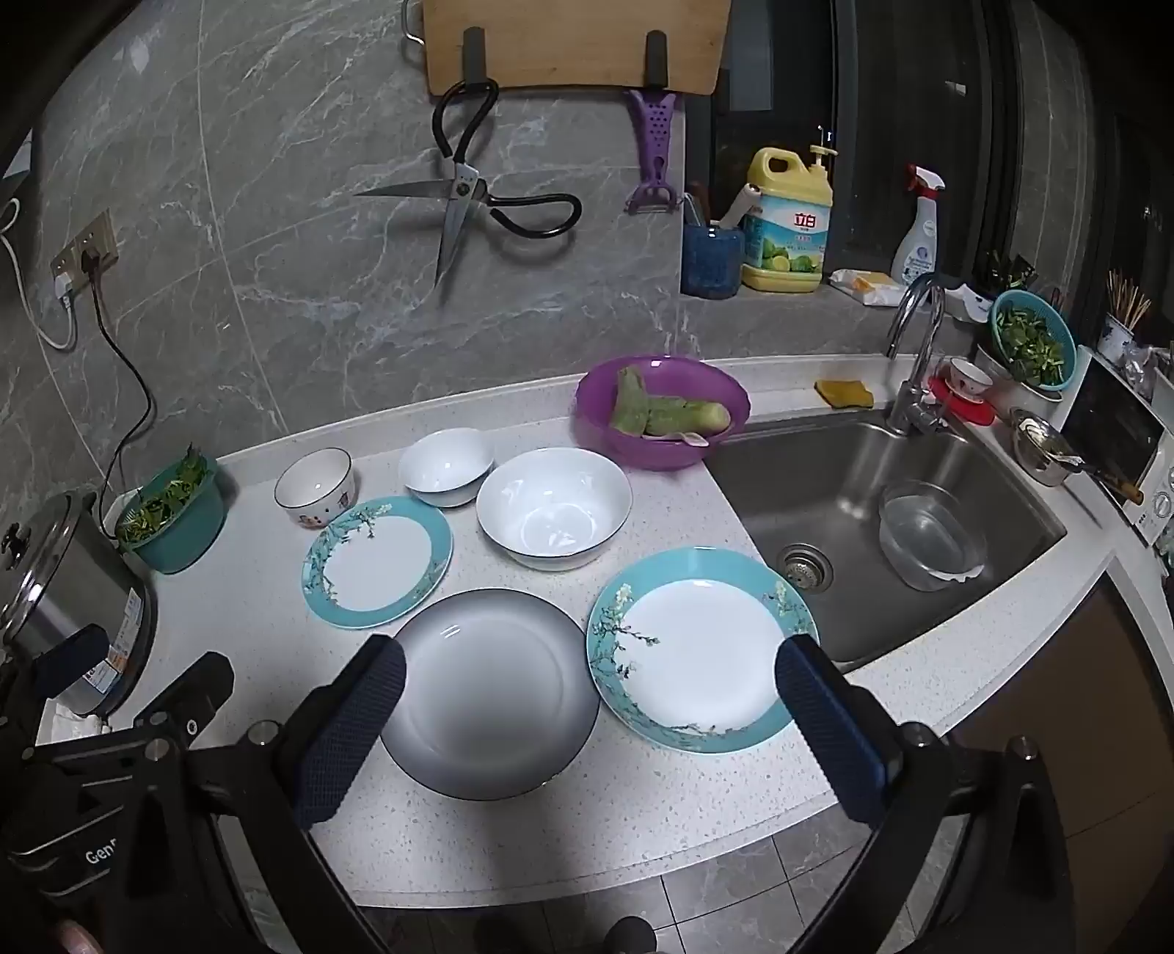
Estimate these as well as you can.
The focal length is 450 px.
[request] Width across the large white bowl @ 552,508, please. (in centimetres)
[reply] 14.3 cm or so.
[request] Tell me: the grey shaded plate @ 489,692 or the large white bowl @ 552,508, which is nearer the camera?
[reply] Going with the grey shaded plate.
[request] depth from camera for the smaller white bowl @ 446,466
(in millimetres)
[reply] Depth: 561 mm.
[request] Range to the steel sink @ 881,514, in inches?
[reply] Around 28.7 in.
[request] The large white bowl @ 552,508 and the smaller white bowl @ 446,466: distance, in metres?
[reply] That's roughly 0.155 m.
